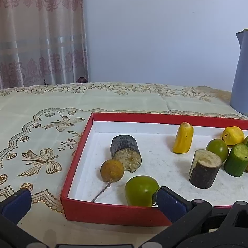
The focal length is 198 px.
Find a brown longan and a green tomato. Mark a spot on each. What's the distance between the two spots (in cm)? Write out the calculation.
Brown longan: pixel (112, 170), depth ≈ 21.0 cm
Green tomato: pixel (140, 190), depth ≈ 17.1 cm
Gap across the image ≈ 2.6 cm
Depth gap = 21.0 - 17.1 = 3.9 cm
Distance = √(gap across the image² + depth gap²) = √(2.6² + 3.9²) = 4.7 cm
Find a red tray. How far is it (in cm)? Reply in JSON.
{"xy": [112, 212], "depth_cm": 15.8}
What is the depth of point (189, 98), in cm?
47.9
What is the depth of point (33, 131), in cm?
34.1
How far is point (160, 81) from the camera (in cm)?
112.6
